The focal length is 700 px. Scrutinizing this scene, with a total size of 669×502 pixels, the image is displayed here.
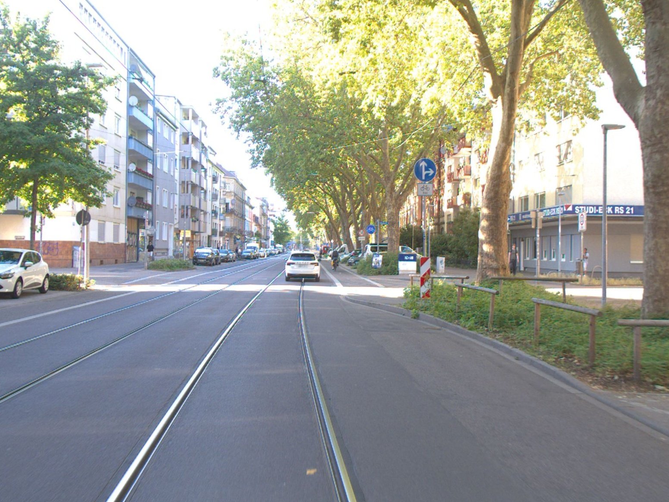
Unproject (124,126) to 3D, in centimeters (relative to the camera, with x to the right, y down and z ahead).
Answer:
(-1743, -983, 5742)

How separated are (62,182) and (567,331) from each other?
64.9ft

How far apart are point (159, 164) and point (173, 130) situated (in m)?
8.55

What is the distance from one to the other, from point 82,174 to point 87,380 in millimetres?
19540

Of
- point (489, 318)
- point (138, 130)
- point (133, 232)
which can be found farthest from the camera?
point (138, 130)

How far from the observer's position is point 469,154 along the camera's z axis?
73.1 meters

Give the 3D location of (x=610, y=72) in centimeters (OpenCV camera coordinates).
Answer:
(512, -315, 1308)

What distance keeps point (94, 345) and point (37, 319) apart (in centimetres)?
517

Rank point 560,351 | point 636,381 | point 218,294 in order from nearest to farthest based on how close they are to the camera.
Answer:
point 636,381, point 560,351, point 218,294

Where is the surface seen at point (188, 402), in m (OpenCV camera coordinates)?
(-1.48, 1.47, 7.07)

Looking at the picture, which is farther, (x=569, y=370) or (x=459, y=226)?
(x=459, y=226)

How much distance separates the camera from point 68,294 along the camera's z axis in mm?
23900

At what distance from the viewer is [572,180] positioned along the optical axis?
44.8 meters

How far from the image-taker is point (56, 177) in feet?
83.6

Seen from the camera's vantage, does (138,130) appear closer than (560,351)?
No

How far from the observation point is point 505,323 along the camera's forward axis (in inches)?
539

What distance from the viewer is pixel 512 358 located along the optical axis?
1096 centimetres

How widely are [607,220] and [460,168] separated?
5538cm

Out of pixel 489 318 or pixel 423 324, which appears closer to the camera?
pixel 489 318

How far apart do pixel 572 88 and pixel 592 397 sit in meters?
23.6

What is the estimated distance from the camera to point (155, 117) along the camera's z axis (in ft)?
225

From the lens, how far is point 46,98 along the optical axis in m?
27.5

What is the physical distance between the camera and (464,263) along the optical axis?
195 feet
